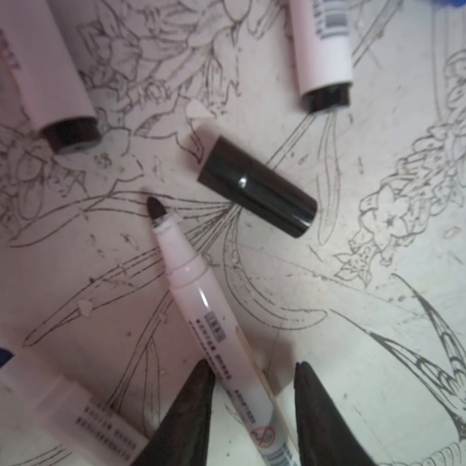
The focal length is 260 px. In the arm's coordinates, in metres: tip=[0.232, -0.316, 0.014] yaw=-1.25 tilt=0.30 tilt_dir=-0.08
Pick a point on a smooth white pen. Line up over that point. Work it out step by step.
Smooth white pen: at (196, 292)
Going straight down, the gripper lands at: (255, 376)
Gap right in the image ≈ -0.019 m
Gap up in the image ≈ 0.036 m
Image right, in the arm's axes = (cos(yaw), sin(yaw)) = (cos(-1.25), sin(-1.25)) = (0.315, -0.949)
Image up, in the arm's axes = (-sin(yaw), cos(yaw)) = (0.949, 0.315)
Move = gap right · image right + gap up · image up = -0.019 · (0.315, -0.949) + 0.036 · (0.949, 0.315) = (0.028, 0.029) m
New position = tip + move = (0.232, -0.316) + (0.028, 0.029) = (0.260, -0.287) m
Distance to move = √(0.028² + 0.029²) = 0.040 m
Lined up to begin with (within 0.02 m)? 0.040 ≥ 0.02, so no
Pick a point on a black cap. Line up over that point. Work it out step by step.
Black cap: at (233, 173)
Going straight down, the gripper lands at: (255, 376)
Gap right in the image ≈ -0.008 m
Gap up in the image ≈ 0.068 m
Image right, in the arm's axes = (cos(yaw), sin(yaw)) = (cos(-1.25), sin(-1.25)) = (0.315, -0.949)
Image up, in the arm's axes = (-sin(yaw), cos(yaw)) = (0.949, 0.315)
Move = gap right · image right + gap up · image up = -0.008 · (0.315, -0.949) + 0.068 · (0.949, 0.315) = (0.062, 0.029) m
New position = tip + move = (0.232, -0.316) + (0.062, 0.029) = (0.294, -0.287) m
Distance to move = √(0.062² + 0.029²) = 0.068 m
Lined up to begin with (within 0.02 m)? 0.068 ≥ 0.02, so no
